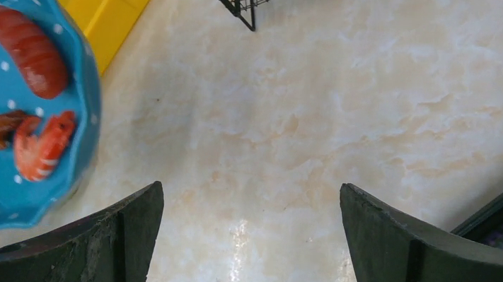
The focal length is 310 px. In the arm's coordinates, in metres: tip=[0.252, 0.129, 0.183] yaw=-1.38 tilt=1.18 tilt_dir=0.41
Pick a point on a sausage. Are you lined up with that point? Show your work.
Sausage: at (22, 38)
Going straight down, the gripper lands at: (336, 208)
Offset right in the picture ≈ -0.160 m
Offset up in the picture ≈ 0.109 m
Picture right, in the arm's axes = (cos(yaw), sin(yaw)) = (cos(-1.38), sin(-1.38)) = (0.190, -0.982)
Picture up, in the arm's axes = (-sin(yaw), cos(yaw)) = (0.982, 0.190)
Move = offset right * picture right + offset up * picture up = -0.160 * (0.190, -0.982) + 0.109 * (0.982, 0.190) = (0.077, 0.178) m
Target = tip + move = (0.252, 0.129) + (0.077, 0.178) = (0.329, 0.307) m
Length of the move = sqrt(0.077^2 + 0.178^2) = 0.194 m
Lined up (within 0.02 m)? 0.194 >= 0.02, so no
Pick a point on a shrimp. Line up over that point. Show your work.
Shrimp: at (37, 150)
Going straight down, the gripper lands at: (336, 208)
Offset right in the picture ≈ -0.174 m
Offset up in the picture ≈ 0.037 m
Picture right, in the arm's axes = (cos(yaw), sin(yaw)) = (cos(-1.38), sin(-1.38)) = (0.190, -0.982)
Picture up, in the arm's axes = (-sin(yaw), cos(yaw)) = (0.982, 0.190)
Move = offset right * picture right + offset up * picture up = -0.174 * (0.190, -0.982) + 0.037 * (0.982, 0.190) = (0.003, 0.178) m
Target = tip + move = (0.252, 0.129) + (0.003, 0.178) = (0.255, 0.307) m
Length of the move = sqrt(0.003^2 + 0.178^2) = 0.178 m
Lined up already (within 0.02 m)? 0.178 >= 0.02, so no
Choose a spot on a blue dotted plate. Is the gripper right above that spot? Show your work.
Blue dotted plate: at (6, 201)
Going straight down, the gripper lands at: (336, 208)
Offset right in the picture ≈ -0.236 m
Offset up in the picture ≈ 0.003 m
Picture right, in the arm's axes = (cos(yaw), sin(yaw)) = (cos(-1.38), sin(-1.38)) = (0.190, -0.982)
Picture up, in the arm's axes = (-sin(yaw), cos(yaw)) = (0.982, 0.190)
Move = offset right * picture right + offset up * picture up = -0.236 * (0.190, -0.982) + 0.003 * (0.982, 0.190) = (-0.042, 0.232) m
Target = tip + move = (0.252, 0.129) + (-0.042, 0.232) = (0.210, 0.361) m
Length of the move = sqrt((-0.042)^2 + 0.232^2) = 0.236 m
Lined up (within 0.02 m)? 0.236 >= 0.02, so no
